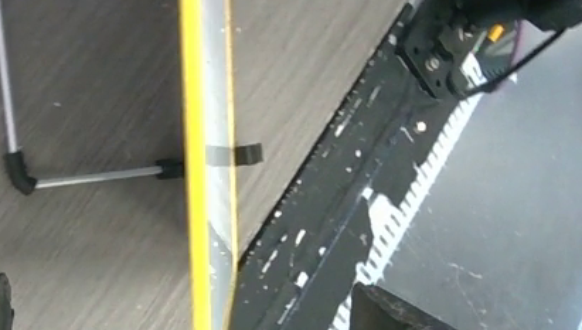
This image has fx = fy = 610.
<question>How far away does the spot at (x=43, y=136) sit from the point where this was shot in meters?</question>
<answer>0.345 m</answer>
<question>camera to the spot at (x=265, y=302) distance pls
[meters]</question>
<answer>0.460 m</answer>
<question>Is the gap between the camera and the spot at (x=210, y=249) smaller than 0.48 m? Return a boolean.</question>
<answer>true</answer>
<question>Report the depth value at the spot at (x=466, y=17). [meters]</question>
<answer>0.584 m</answer>
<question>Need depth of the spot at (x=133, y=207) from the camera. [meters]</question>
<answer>0.386 m</answer>
